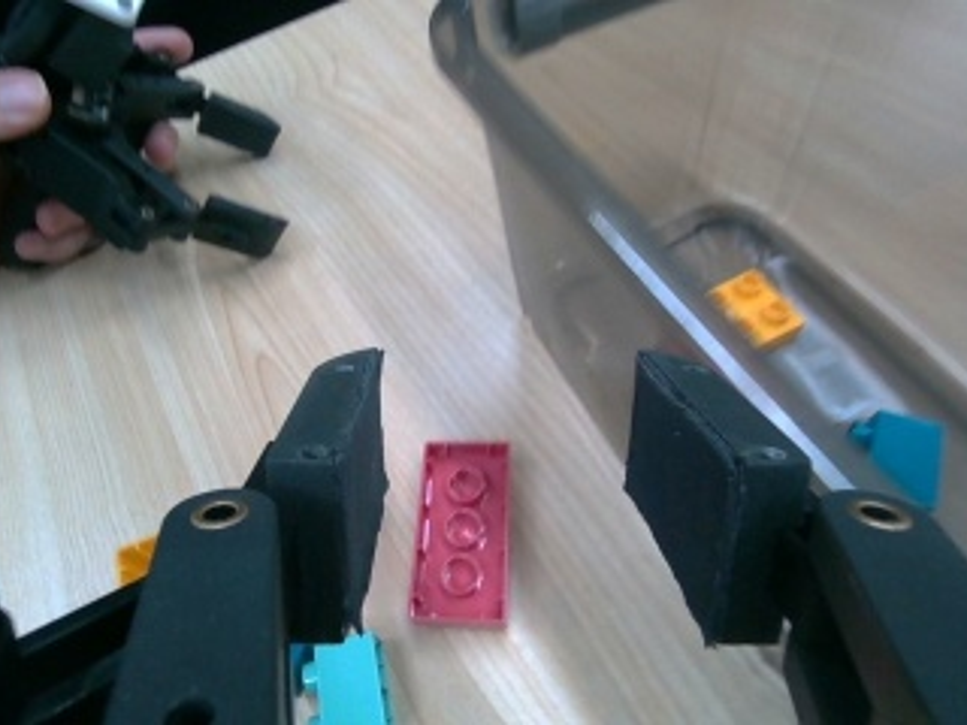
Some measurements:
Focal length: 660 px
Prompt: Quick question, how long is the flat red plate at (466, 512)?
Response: 6.3cm

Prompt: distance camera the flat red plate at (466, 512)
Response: 22.8cm

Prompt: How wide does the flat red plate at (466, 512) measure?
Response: 3.0cm

